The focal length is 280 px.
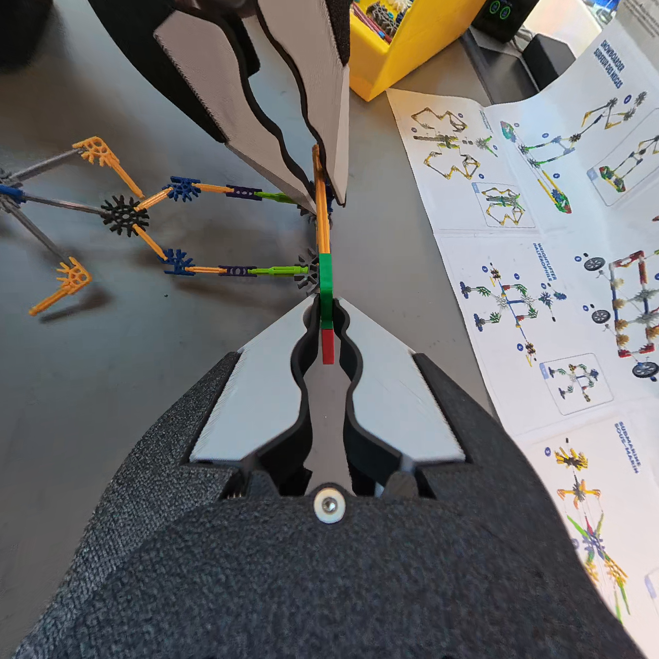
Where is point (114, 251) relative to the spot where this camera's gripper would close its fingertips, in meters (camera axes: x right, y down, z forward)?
(-0.134, -0.034, 0.020)

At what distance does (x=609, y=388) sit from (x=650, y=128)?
24.1cm

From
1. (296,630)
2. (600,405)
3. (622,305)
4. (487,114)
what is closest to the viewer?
(296,630)

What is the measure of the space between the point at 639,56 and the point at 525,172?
4.56 inches

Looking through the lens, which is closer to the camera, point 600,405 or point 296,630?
point 296,630

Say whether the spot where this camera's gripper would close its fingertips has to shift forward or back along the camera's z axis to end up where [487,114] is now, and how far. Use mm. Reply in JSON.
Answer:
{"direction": "forward", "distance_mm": 192}

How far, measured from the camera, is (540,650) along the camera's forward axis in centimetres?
3.7

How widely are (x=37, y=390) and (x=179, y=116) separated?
215 mm

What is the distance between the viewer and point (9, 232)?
16.0cm

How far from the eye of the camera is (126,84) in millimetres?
213

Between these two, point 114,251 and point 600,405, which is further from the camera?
point 600,405

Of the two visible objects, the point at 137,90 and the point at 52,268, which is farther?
the point at 137,90

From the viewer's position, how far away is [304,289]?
7.97 inches

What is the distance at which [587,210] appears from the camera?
0.303 m

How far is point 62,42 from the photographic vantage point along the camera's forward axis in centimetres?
20.8

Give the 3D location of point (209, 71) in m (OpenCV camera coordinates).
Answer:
(-0.050, -0.107, 0.115)

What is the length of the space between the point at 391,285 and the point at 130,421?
0.195 m

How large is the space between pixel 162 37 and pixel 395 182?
0.676 feet

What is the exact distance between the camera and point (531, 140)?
0.337 meters

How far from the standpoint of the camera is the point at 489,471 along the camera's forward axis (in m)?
0.062

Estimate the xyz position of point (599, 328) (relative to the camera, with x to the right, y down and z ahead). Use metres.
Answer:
(0.268, -0.001, 0.275)

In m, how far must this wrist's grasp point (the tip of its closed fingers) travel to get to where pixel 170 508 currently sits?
0.114

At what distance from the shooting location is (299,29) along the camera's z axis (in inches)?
4.30

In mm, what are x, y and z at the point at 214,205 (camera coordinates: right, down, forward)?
(-84, -91, 203)

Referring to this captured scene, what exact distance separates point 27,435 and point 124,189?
155 mm

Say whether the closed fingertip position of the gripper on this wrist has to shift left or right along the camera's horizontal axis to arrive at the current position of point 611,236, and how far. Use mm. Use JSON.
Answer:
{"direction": "right", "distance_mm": 292}

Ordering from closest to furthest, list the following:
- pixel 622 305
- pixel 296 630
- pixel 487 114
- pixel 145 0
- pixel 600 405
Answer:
pixel 296 630, pixel 145 0, pixel 600 405, pixel 622 305, pixel 487 114
